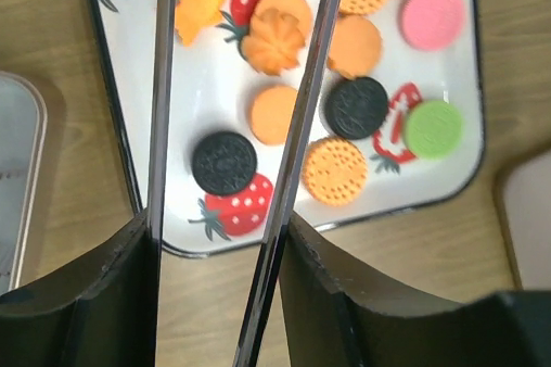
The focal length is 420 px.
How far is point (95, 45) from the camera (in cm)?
28.1
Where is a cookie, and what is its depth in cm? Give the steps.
Pixel: (223, 162)
Edges: (190, 163), (256, 163)
Apparent size = 256 - 190 = 66 px
Actual size ≈ 4.6 cm
Depth = focal length * actual size / apparent size = 420 * 4.6 / 66 = 29.3 cm
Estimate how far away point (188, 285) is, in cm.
32.1
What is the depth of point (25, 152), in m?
0.28
